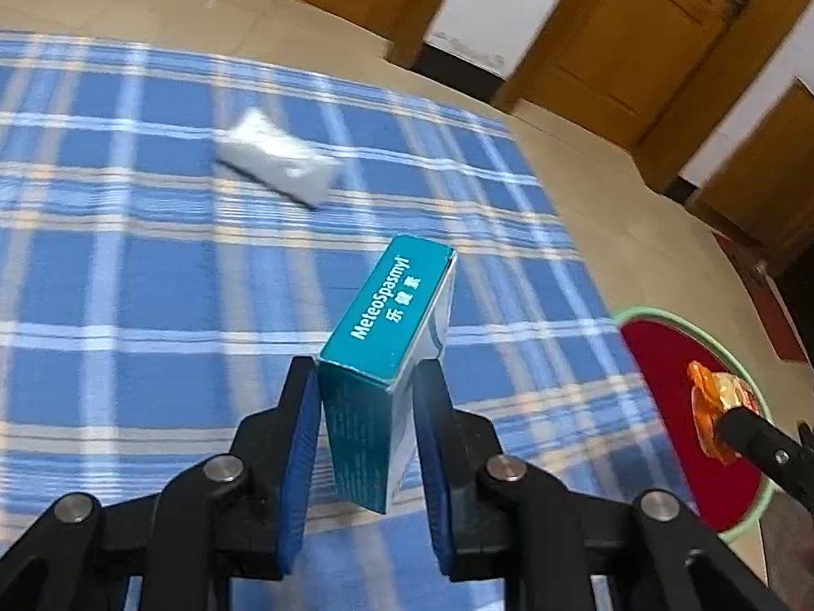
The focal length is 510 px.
The camera is separated from the plaid cloth at <83, 317> by 0.201 meters.
The overall length of the white plastic packet at <289, 164> works out to 0.069 meters.
A grasp on the white plastic packet at <289, 164> requires a jaw opening of about 0.033 meters.
Weighing the white plastic packet at <289, 164> against the teal box at <394, 324> for camera distance, the nearer is the teal box.
